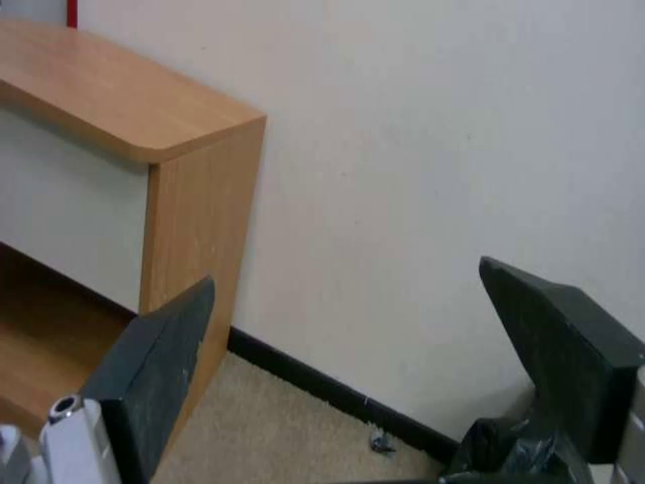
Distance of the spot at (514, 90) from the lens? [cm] 56.4 centimetres
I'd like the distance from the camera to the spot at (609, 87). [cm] 53.7 centimetres
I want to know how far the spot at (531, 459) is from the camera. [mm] 582 millimetres
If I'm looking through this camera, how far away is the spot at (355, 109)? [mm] 625 millimetres
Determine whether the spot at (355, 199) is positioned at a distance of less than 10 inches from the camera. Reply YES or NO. NO
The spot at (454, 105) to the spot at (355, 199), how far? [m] 0.225 metres
